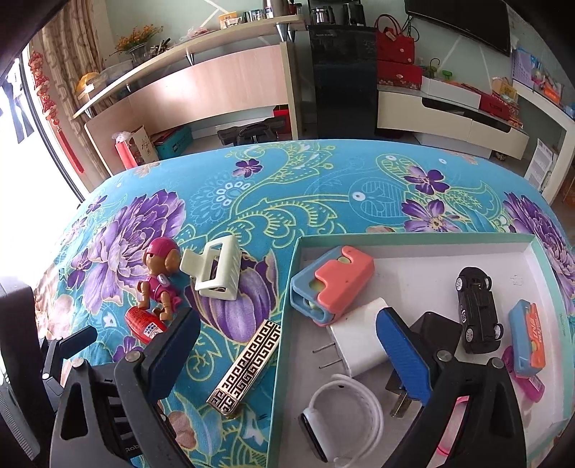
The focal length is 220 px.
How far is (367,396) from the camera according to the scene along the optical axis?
10.6cm

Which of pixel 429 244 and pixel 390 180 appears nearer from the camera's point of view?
pixel 429 244

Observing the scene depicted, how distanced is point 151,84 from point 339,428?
69.43 inches

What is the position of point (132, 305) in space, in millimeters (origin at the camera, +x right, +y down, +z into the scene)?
(-165, 62, 188)

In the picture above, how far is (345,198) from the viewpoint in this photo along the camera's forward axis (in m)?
0.24

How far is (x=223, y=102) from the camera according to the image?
1132 millimetres

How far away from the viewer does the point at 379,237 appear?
0.557ft

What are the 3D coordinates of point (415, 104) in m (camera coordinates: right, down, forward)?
(0.699, -0.771, 0.855)

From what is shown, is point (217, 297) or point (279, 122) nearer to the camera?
point (217, 297)

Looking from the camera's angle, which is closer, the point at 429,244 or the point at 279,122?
the point at 429,244

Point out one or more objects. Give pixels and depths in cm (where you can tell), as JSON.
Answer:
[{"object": "black toy car", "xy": [478, 313]}, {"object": "white charger", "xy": [359, 341], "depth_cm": 12.2}, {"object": "blue flowered cloth", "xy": [323, 172], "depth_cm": 26.5}, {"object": "white smartwatch", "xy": [341, 417], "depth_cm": 11.2}, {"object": "shallow box", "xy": [413, 240], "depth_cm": 16.7}]

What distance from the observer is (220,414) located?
0.403ft

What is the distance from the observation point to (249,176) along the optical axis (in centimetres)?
28.0

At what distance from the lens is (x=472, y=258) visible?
0.16 meters

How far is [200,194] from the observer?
0.912 feet

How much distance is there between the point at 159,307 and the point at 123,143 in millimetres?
1335

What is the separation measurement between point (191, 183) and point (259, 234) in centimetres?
16.2

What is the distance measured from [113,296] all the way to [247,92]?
132.4 centimetres
